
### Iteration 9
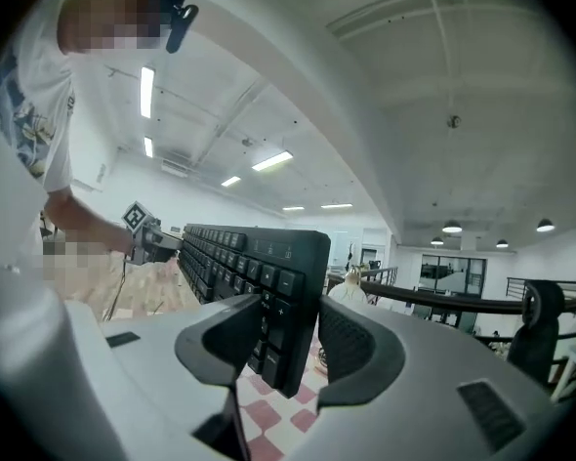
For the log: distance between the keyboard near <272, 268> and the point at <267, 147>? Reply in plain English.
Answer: 4.32 m
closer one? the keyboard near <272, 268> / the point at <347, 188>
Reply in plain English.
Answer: Going with the keyboard near <272, 268>.
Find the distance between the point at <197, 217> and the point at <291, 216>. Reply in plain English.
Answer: About 4.23 m apart.
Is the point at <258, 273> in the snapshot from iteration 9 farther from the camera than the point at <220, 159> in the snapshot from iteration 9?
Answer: No
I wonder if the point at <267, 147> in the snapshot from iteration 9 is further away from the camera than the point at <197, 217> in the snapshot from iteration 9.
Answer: No

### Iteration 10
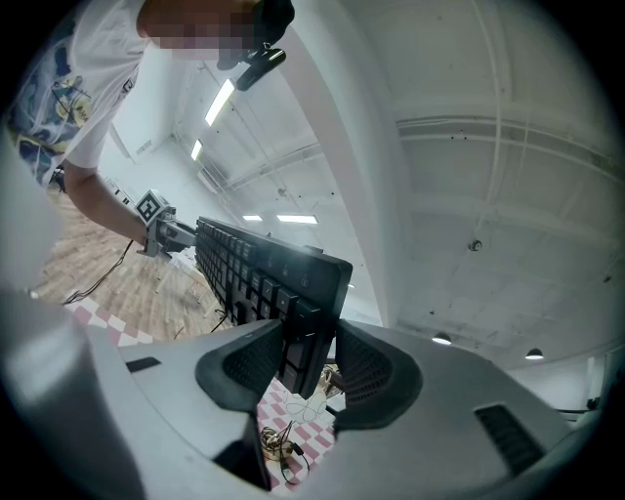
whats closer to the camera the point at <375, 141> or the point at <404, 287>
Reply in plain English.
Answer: The point at <375, 141> is in front.
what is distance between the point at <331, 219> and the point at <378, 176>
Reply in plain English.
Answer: Looks like 2.86 m.
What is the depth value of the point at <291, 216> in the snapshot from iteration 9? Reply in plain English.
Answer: The depth is 7.29 m.
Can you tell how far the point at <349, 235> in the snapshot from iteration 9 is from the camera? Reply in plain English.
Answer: Roughly 5.77 m from the viewpoint.
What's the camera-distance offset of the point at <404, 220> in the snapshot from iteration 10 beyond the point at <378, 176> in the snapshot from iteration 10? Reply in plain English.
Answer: 1.34 m farther.
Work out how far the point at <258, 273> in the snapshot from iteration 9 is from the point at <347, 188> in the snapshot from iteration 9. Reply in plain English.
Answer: I'd say 6.00 m.
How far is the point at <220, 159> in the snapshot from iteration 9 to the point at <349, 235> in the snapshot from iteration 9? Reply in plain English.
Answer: Around 5.68 m.
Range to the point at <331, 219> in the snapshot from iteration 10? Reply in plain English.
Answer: Around 4.00 m.
